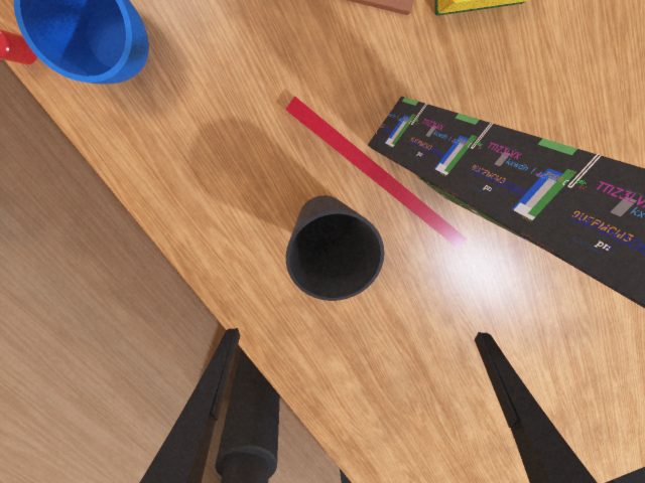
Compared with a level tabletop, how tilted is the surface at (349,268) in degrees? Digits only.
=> 83
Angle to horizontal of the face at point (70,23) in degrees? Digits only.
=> 70
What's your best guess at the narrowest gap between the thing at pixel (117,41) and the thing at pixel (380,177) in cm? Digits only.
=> 11.8
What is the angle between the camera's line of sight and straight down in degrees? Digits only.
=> 22
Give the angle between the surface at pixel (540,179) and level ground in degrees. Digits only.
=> 68
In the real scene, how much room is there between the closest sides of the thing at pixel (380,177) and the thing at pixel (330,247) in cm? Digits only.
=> 3.7
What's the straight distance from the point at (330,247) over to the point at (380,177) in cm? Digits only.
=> 9.1
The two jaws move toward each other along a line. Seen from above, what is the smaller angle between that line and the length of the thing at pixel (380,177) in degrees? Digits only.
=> 38
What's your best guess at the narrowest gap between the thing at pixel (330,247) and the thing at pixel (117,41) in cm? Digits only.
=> 17.2
